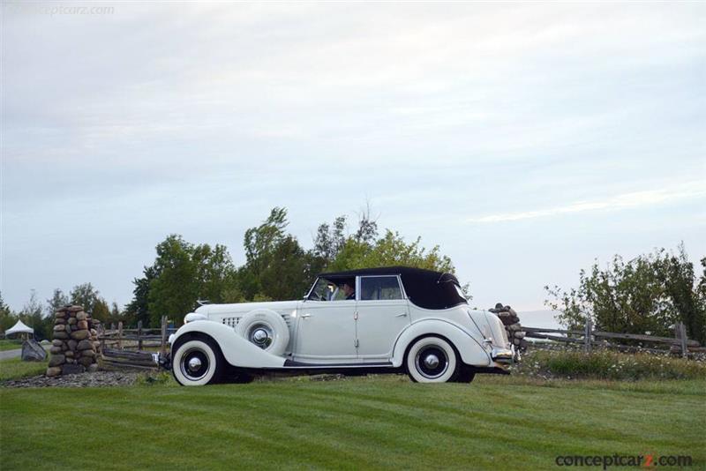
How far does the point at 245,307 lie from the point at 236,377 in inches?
52.0

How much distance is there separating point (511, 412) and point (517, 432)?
1.21 meters

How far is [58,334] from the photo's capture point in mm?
26188

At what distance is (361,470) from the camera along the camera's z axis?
29.9ft

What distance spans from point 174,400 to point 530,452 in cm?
555

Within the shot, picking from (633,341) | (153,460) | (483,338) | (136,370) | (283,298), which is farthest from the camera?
(283,298)

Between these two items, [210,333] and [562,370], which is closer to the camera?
[210,333]

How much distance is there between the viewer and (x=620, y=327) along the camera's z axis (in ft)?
123

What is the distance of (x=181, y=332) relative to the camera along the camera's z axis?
15.4 meters

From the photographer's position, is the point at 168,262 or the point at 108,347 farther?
the point at 168,262

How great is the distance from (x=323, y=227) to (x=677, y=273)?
2961 centimetres

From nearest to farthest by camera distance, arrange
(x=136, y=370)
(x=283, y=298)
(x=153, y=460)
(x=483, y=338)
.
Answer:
(x=153, y=460)
(x=483, y=338)
(x=136, y=370)
(x=283, y=298)

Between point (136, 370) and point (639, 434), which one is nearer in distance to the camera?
point (639, 434)

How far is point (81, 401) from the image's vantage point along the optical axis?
13.0m

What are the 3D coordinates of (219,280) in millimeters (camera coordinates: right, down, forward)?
(-10220, 3474, 65438)

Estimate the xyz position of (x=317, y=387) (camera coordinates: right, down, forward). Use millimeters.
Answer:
(-593, 2526, 14203)

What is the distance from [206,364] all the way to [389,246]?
86.0 feet

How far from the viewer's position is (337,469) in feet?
30.1

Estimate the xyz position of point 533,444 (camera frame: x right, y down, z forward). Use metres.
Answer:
(2.13, 2.46, 10.10)

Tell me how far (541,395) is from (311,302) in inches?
171

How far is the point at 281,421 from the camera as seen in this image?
11.2 metres

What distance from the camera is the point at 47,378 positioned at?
25328 millimetres

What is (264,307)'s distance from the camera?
15758mm
